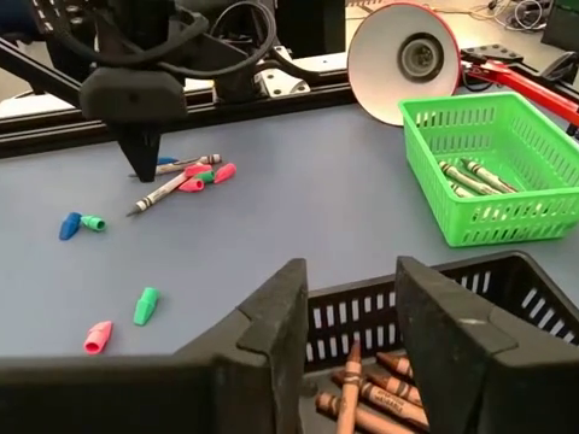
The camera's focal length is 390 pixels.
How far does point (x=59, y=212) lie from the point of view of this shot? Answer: approximately 36.9 cm
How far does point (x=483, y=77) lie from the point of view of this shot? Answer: approximately 42.5 cm
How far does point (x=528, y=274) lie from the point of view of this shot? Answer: approximately 20.1 cm
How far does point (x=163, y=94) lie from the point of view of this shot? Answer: approximately 25.7 cm
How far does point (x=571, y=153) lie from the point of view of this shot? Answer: approximately 27.9 cm
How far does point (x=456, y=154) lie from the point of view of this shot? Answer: approximately 37.4 cm
